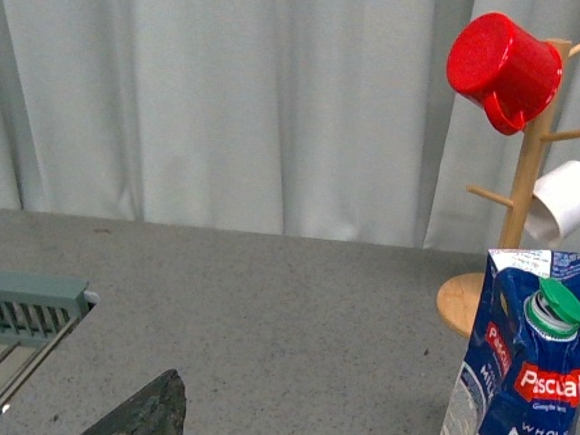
Q1. How broad is the red cup at [502, 72]?
Options: 3.6 inches | 21.7 inches | 11.9 inches | 6.5 inches
A1. 3.6 inches

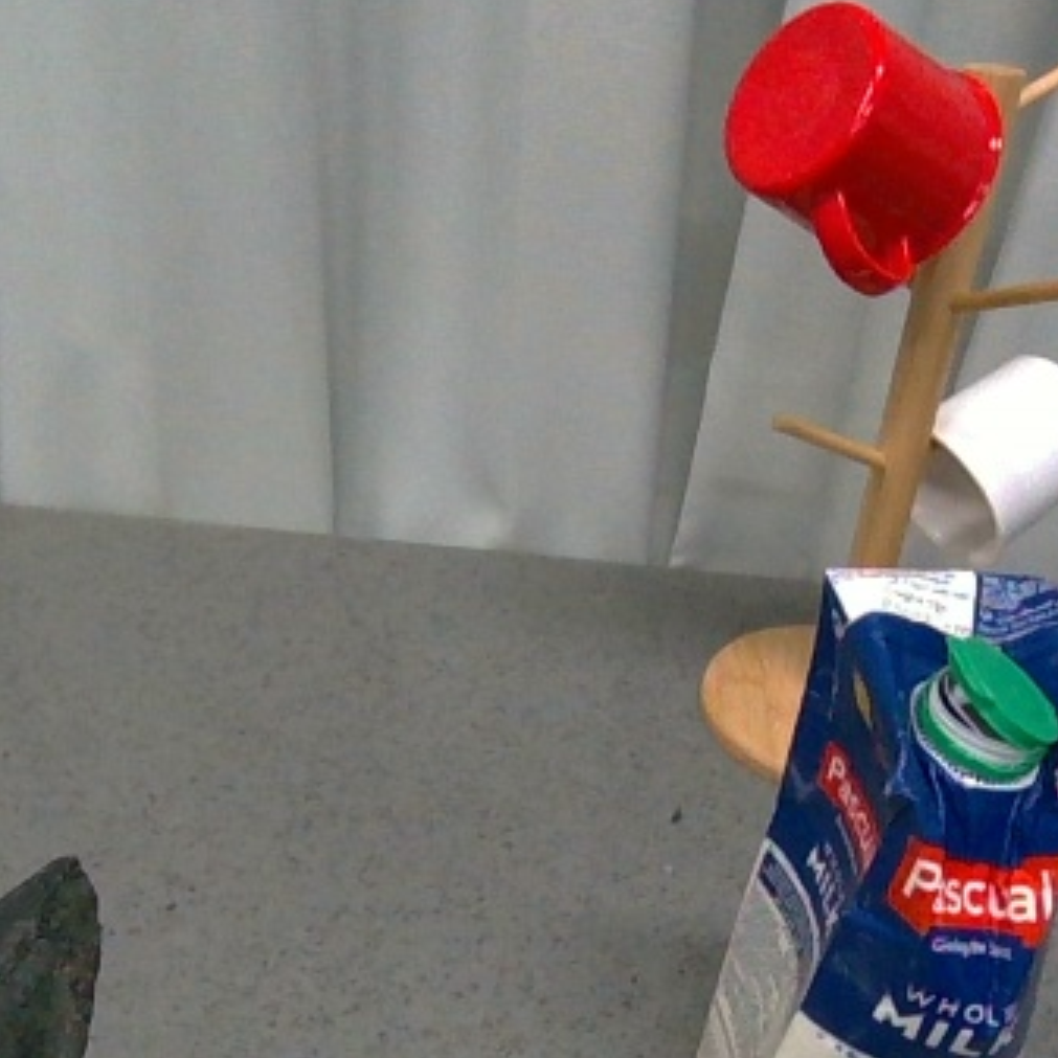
Q2. How broad is the red mug at [858, 142]?
Options: 3.6 inches | 1.5 inches | 2.3 inches
A2. 3.6 inches

